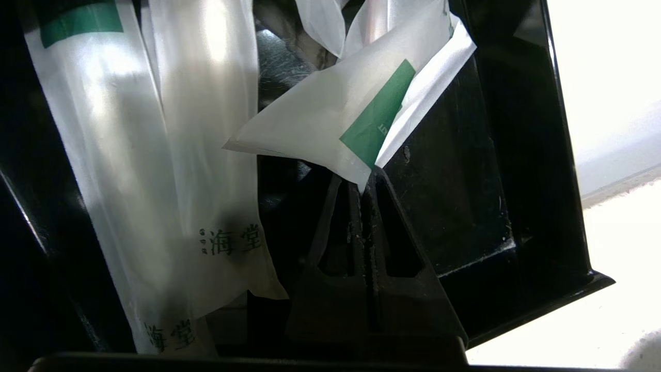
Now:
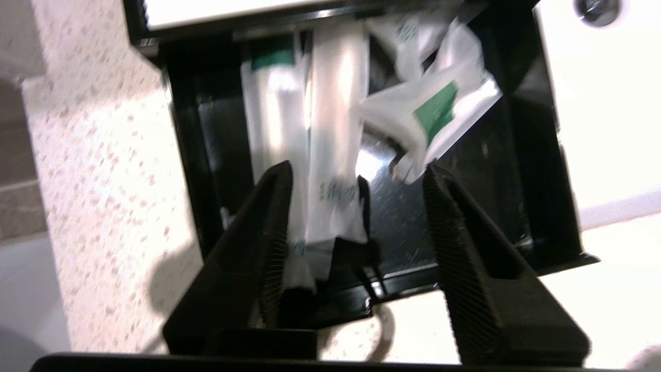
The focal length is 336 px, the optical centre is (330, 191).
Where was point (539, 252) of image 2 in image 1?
[528, 263]
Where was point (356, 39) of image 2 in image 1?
out of view
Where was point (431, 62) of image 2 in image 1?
[358, 5]
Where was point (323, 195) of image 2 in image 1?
[204, 247]
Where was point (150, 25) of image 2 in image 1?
out of view
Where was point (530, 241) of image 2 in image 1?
[512, 244]
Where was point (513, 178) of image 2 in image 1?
[489, 166]
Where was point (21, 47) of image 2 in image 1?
out of view
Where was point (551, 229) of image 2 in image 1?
[545, 236]
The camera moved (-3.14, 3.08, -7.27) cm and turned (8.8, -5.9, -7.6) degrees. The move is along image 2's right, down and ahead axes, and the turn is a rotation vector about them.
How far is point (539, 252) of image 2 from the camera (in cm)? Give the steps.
Match in image 1: (528, 263)
Lens distortion: small
Without the rotation = (528, 263) rotated by (-8.8, 5.9, 7.6) degrees = (574, 359)
Shift in y = 359 − 252 = 107 px
Pixels from centre = 359 − 191 = 168 px
Depth = (focal length × move down − pixels from centre × move ahead) ÷ shift = (336 × 3.08 − 168 × (-7.27)) ÷ 107 = (1034.88 − (-1221.36)) ÷ 107 = 2256.24 ÷ 107 = 21.1 cm
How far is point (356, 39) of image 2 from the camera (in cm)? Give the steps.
Match in image 1: out of view, so can't triangulate
Depth ≈ 19.8 cm
